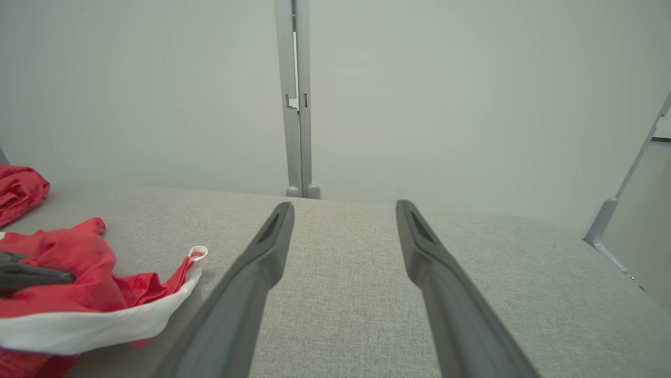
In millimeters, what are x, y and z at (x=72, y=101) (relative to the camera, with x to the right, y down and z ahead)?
(-721, -235, 675)

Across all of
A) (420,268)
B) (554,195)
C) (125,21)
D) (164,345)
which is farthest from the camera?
(554,195)

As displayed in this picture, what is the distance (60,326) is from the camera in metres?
0.117

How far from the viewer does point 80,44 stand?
609 mm

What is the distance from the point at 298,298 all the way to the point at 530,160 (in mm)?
735

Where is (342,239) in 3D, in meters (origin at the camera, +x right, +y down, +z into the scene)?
(0.010, 0.067, 0.336)

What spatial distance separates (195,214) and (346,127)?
0.433 meters

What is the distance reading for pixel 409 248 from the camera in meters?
0.085

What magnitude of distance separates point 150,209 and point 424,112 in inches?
24.16

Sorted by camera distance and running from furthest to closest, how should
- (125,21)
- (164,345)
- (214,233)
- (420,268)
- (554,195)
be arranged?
(554,195), (125,21), (214,233), (164,345), (420,268)

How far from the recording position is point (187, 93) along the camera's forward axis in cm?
65.7

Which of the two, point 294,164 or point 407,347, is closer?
point 407,347

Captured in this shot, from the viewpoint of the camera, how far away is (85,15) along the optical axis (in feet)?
1.903

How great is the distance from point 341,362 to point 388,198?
23.44 inches

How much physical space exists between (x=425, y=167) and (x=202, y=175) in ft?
2.118

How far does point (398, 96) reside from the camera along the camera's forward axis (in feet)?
2.096

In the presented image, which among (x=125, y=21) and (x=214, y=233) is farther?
(x=125, y=21)

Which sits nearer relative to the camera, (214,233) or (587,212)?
(214,233)

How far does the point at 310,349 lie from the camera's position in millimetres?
206

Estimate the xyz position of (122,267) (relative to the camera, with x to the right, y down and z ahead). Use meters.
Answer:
(-0.236, 0.089, 0.279)

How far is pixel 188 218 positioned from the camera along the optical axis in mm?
371

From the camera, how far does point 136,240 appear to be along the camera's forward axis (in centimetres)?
32.3
